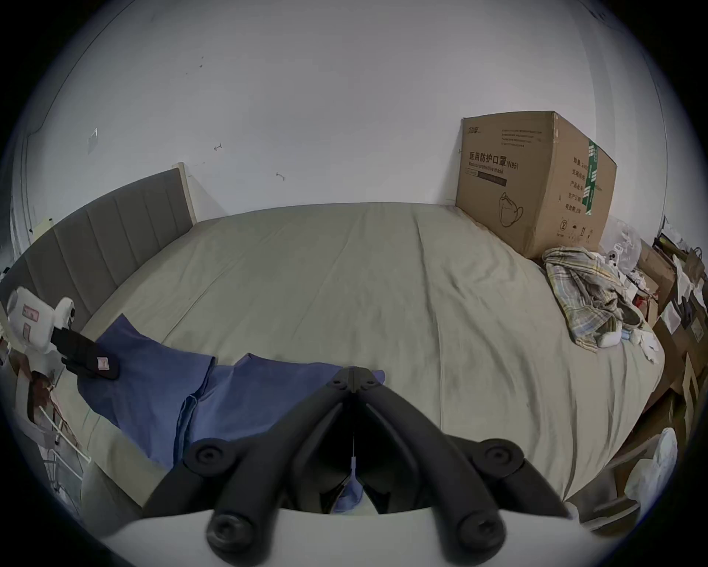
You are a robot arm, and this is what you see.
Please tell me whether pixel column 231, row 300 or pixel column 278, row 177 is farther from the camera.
pixel column 278, row 177
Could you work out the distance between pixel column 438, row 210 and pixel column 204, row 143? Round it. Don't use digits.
one hundred twenty-six centimetres
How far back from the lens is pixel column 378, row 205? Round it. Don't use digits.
ninety-five centimetres
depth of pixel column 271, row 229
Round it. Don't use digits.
seventy-three centimetres
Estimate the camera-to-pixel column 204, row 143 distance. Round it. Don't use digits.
seventy-six centimetres
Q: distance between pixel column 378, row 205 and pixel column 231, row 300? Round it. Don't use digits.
seventy-eight centimetres
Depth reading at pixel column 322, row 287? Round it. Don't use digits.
forty-two centimetres
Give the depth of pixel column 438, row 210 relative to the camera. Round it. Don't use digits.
ninety centimetres
